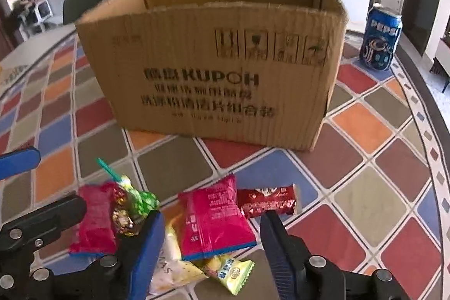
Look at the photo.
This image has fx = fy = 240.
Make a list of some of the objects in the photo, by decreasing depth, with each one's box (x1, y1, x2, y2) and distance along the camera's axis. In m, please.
1. blue pepsi can: [359, 3, 402, 70], 0.268 m
2. green lollipop: [97, 158, 159, 219], 0.200 m
3. red candy bar: [237, 185, 296, 219], 0.193 m
4. pink snack packet: [175, 174, 257, 261], 0.173 m
5. yellow green candy wrapper: [197, 255, 254, 295], 0.164 m

